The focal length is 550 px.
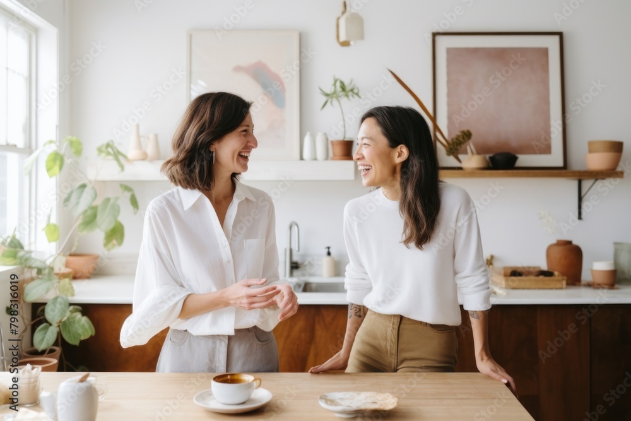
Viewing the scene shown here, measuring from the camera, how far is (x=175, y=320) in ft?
5.33

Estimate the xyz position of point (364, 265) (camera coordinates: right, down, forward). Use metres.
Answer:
(0.16, 0.18, 1.86)

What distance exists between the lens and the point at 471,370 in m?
2.90

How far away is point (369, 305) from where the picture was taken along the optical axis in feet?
5.88

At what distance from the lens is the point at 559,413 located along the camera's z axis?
287 cm

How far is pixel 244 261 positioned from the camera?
1774 mm

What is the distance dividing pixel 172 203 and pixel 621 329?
2428mm

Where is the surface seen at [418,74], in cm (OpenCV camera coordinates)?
(66, -87, 354)

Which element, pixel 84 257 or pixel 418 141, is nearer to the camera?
pixel 418 141

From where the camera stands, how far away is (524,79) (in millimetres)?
3506

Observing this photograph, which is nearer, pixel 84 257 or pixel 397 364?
pixel 397 364

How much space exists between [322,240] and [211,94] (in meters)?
1.94

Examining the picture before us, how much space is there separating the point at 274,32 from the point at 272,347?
7.69ft

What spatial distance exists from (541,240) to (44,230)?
2.97 metres

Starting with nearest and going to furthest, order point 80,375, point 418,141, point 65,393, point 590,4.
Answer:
point 65,393, point 80,375, point 418,141, point 590,4

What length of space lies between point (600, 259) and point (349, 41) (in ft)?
7.06

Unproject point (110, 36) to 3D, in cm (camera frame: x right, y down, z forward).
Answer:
(-133, -112, 357)

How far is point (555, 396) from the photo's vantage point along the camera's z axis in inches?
113

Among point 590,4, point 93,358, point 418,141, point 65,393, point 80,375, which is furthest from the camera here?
point 590,4

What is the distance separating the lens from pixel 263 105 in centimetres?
351

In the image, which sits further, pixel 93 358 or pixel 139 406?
pixel 93 358

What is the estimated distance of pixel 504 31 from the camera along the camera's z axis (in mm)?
3529

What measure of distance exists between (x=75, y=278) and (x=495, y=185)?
2715mm
